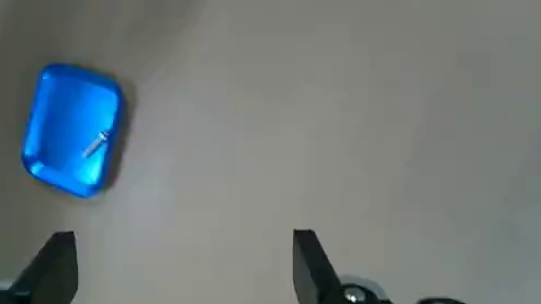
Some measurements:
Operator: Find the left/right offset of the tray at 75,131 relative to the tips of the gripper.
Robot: Left 11.3cm
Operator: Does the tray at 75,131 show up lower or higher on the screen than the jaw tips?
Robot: Higher
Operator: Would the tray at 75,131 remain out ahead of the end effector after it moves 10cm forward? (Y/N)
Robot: Y
